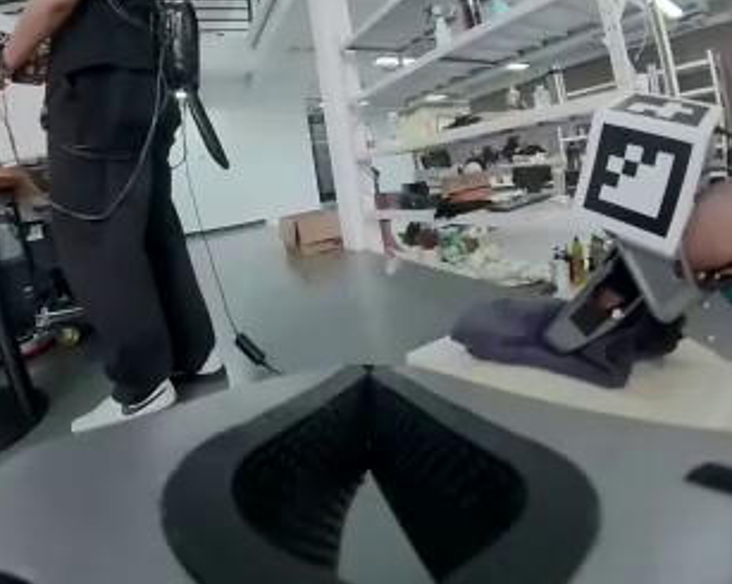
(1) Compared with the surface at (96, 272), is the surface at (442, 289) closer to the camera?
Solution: no
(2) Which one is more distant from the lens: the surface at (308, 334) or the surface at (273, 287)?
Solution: the surface at (273, 287)
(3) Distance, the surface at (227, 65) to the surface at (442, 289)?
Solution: ~14.3 feet
